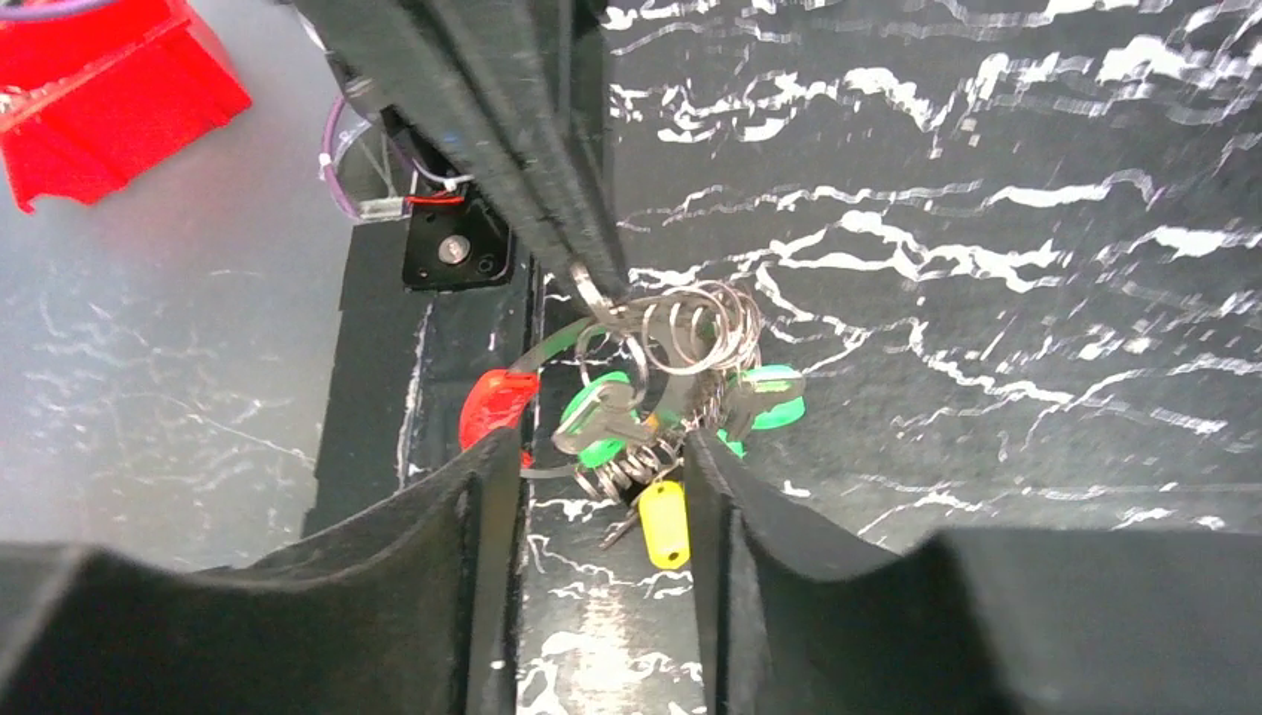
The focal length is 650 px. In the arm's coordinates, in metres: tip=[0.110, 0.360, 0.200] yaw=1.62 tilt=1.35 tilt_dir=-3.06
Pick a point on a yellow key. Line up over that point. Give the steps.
Yellow key: at (664, 514)
Spot straight below the gripper: (672, 566)
Gap right in the image ≈ -0.002 m
Gap up in the image ≈ 0.021 m
Image right, in the arm's axes = (cos(yaw), sin(yaw)) = (cos(1.62), sin(1.62)) = (-0.049, 0.999)
Image up, in the arm's axes = (-sin(yaw), cos(yaw)) = (-0.999, -0.049)
Move = gap right * image right + gap up * image up = -0.002 * (-0.049, 0.999) + 0.021 * (-0.999, -0.049) = (-0.021, -0.003) m
New position = tip + move = (0.110, 0.360) + (-0.021, -0.003) = (0.089, 0.357) m
Length of the move = sqrt((-0.021)^2 + (-0.003)^2) = 0.021 m
Already lined up (within 0.02 m)? 0.021 >= 0.02, so no
